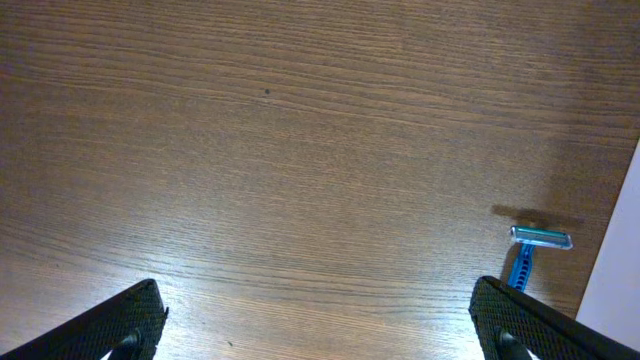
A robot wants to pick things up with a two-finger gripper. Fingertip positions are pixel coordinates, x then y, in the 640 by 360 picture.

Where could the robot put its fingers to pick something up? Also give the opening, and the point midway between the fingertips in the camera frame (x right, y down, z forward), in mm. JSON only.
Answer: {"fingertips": [[527, 251], [540, 211]], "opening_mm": 33, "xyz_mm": [167, 40, 253]}

